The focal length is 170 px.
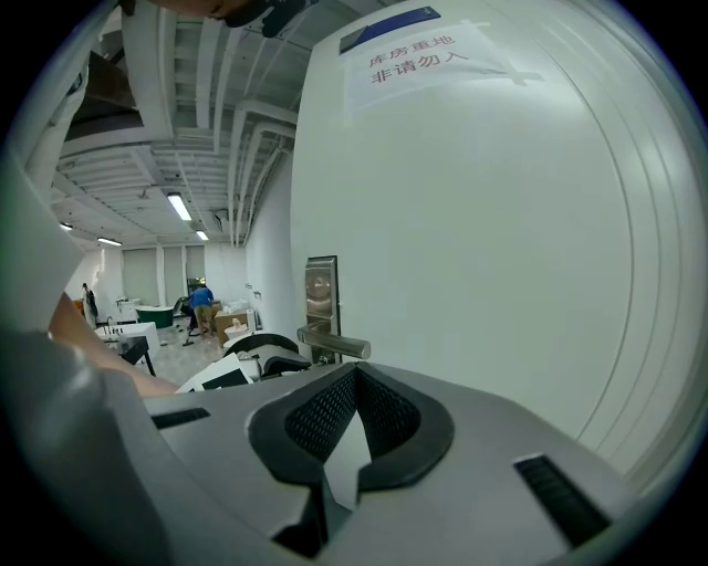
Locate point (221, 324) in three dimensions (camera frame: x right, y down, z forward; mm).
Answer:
(-2538, 822, 2624)

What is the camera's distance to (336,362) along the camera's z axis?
288mm

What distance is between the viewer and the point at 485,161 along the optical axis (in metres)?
0.145

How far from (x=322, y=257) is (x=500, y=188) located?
0.279m

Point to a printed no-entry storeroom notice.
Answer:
(426, 62)

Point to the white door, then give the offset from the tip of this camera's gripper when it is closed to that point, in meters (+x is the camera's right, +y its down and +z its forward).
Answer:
[498,221], offset (0.169, -0.121, 0.042)

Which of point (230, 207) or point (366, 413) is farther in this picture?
point (230, 207)

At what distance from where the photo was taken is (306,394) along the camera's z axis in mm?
68

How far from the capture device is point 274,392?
65mm

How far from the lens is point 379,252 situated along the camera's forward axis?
0.762 ft

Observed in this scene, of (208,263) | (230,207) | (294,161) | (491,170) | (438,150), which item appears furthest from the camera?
(208,263)

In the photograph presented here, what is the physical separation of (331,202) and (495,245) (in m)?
0.251

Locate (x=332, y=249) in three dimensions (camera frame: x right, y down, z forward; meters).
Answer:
(-0.039, -0.055, 0.279)

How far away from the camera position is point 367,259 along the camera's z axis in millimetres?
244

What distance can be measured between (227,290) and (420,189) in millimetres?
4888

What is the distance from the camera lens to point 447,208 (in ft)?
0.586

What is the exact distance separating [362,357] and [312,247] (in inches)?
8.42

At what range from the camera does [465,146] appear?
0.154 meters

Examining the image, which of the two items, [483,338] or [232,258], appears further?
[232,258]
